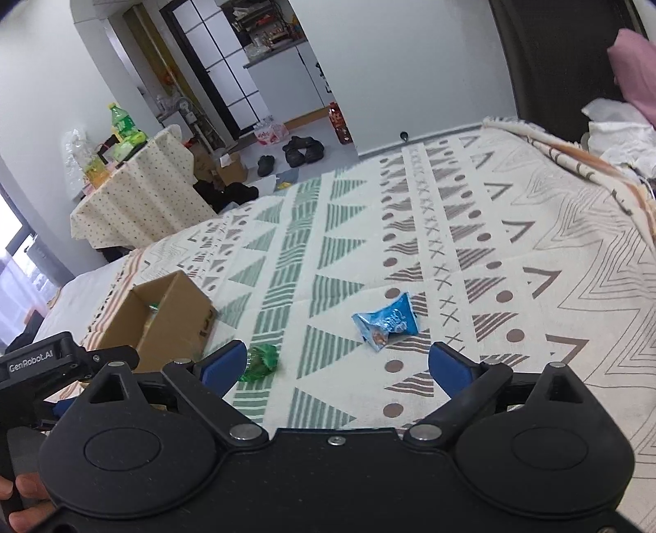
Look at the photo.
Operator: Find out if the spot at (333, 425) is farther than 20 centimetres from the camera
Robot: yes
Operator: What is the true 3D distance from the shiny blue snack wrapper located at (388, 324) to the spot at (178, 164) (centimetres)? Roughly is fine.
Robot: about 105 centimetres
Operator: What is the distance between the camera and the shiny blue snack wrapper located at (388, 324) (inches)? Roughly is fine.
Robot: about 11 inches
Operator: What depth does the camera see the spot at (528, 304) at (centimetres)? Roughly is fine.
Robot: about 25 centimetres
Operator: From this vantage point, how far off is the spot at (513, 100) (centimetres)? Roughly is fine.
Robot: about 119 centimetres
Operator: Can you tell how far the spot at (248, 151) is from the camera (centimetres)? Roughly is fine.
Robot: about 261 centimetres
